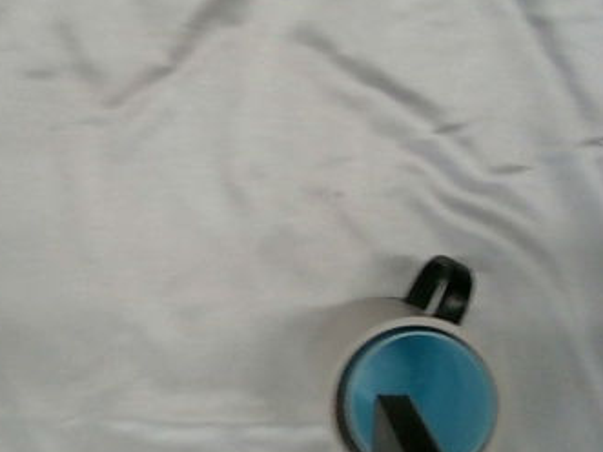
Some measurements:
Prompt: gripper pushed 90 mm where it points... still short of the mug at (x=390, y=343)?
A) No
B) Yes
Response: B

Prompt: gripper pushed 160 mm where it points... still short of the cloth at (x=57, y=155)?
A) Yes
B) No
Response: A

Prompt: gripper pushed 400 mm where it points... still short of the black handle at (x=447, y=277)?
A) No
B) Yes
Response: A

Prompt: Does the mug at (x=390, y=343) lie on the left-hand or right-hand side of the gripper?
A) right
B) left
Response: A

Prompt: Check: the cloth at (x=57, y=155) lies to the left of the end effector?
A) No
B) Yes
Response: B

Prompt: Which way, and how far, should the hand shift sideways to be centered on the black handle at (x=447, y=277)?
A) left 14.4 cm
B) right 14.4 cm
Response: B

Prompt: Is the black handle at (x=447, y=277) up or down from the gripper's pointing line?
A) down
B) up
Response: A

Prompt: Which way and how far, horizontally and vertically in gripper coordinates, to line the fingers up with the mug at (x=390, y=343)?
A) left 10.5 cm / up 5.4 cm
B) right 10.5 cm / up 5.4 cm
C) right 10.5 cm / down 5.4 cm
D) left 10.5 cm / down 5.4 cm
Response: C

